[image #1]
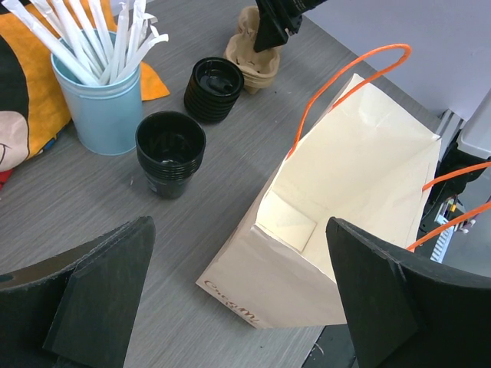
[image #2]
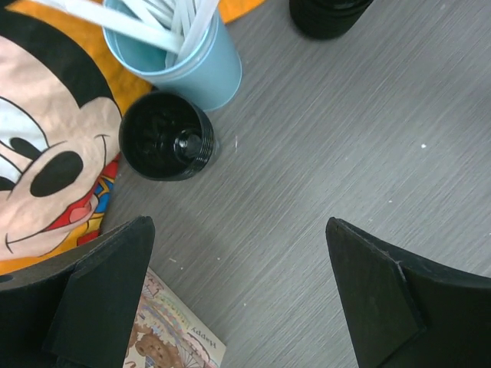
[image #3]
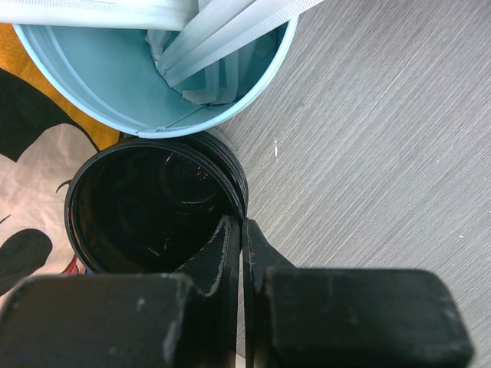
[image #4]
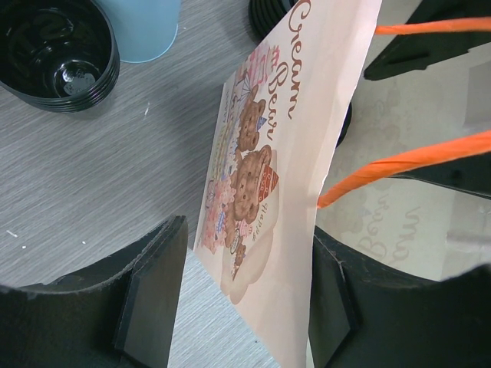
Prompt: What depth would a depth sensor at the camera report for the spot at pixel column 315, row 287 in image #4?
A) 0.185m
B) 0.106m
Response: B

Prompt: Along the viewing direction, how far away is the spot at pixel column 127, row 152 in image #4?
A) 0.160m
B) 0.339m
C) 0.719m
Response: B

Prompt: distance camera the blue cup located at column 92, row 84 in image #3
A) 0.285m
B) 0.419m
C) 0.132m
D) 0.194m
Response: C

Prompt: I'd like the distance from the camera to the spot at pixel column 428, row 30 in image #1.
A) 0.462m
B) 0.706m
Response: B

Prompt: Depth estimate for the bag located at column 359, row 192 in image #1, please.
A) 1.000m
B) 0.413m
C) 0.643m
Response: B

